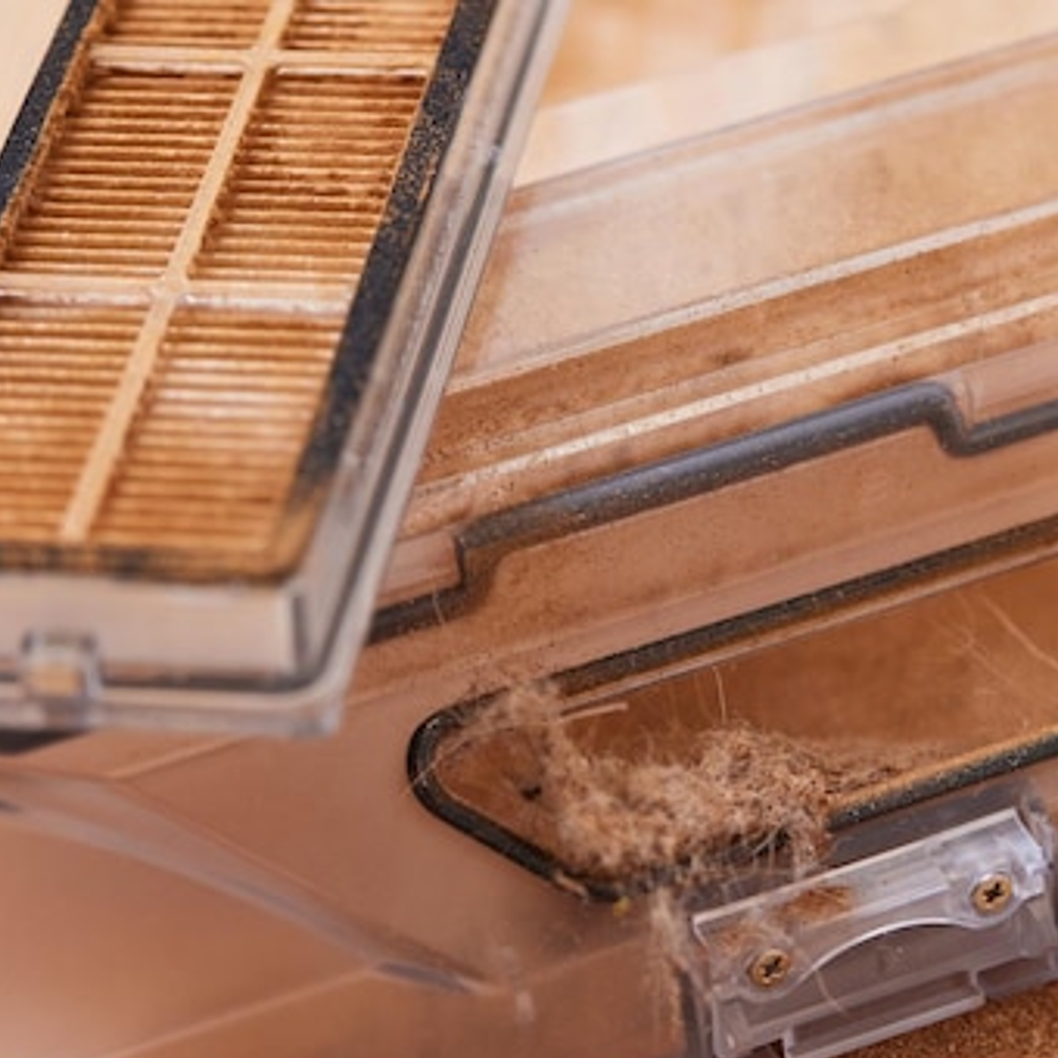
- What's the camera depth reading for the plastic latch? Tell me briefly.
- Approximately 430 mm.
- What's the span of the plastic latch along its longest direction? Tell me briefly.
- It's about 39 mm long.
